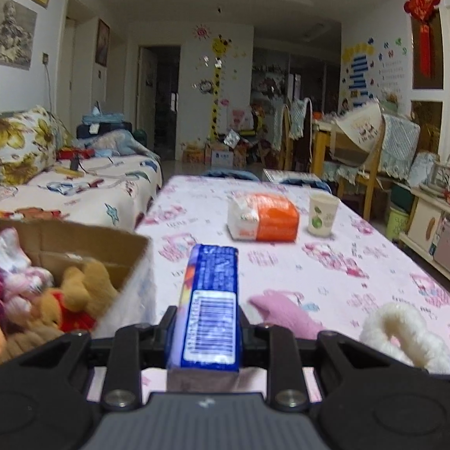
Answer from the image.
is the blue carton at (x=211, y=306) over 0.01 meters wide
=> Yep
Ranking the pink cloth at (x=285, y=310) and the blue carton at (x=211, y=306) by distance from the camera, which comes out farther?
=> pink cloth
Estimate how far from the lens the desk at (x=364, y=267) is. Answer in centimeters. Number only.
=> 46.2
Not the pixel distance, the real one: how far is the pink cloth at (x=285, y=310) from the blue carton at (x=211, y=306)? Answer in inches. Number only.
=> 7.4
